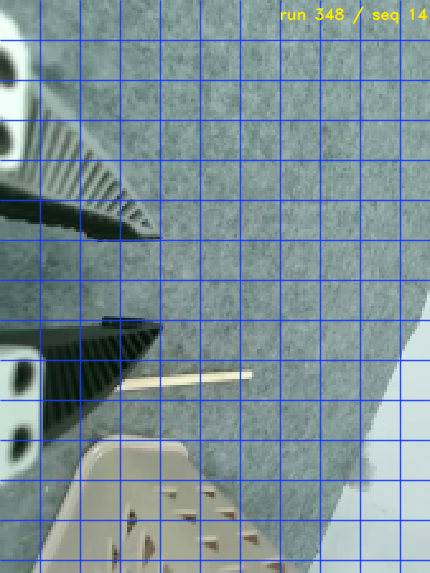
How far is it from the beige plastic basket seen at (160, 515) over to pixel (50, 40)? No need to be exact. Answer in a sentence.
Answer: The beige plastic basket seen at (160, 515) and pixel (50, 40) sit about 0.21 meters from each other.
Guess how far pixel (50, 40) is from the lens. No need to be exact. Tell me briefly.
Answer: The depth at pixel (50, 40) is 0.17 meters.
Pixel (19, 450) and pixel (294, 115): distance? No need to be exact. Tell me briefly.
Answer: The distance from pixel (19, 450) to pixel (294, 115) is 0.24 meters.
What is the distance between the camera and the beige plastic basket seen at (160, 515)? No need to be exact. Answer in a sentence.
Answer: From the viewpoint of this photo, the beige plastic basket seen at (160, 515) is 0.17 meters away.
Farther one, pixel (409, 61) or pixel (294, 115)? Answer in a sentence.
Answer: Comparing pixel (294, 115) and pixel (409, 61), the more distant object is pixel (409, 61).
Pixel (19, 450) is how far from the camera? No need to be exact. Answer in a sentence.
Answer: The estimated depth of pixel (19, 450) from the camera is 0.07 meters.
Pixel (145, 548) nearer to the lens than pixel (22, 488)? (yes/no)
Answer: Yes
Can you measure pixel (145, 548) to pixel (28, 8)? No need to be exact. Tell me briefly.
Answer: Between pixel (145, 548) and pixel (28, 8), the distance is 0.23 meters.
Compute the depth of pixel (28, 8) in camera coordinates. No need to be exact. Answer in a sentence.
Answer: The estimated depth of pixel (28, 8) from the camera is 0.16 meters.
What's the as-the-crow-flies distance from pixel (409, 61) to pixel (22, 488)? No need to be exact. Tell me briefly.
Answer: Going straight from pixel (409, 61) to pixel (22, 488) covers 0.37 meters.
